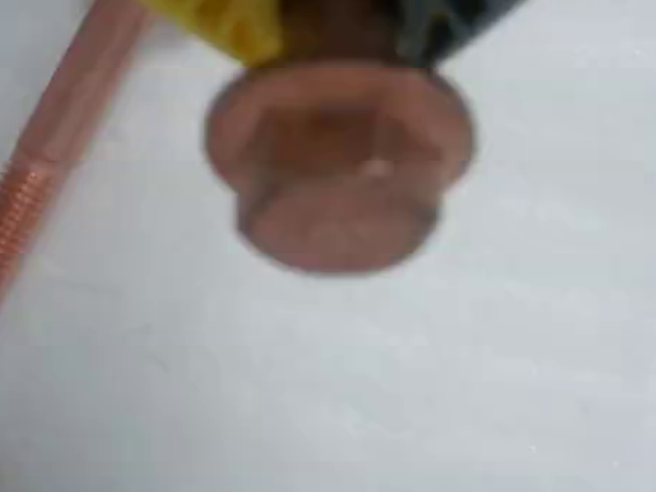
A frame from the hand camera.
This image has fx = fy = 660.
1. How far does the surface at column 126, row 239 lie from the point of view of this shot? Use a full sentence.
The camera sees the surface at column 126, row 239 at a depth of 0.232 m.
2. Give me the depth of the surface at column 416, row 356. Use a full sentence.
The surface at column 416, row 356 sits 0.226 m from the camera.
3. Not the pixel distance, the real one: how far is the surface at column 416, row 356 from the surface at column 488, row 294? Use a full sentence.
A string stretched from the surface at column 416, row 356 to the surface at column 488, row 294 would measure 0.032 m.
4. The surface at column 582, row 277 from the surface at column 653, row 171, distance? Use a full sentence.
The surface at column 582, row 277 and the surface at column 653, row 171 sit about 0.041 m from each other.
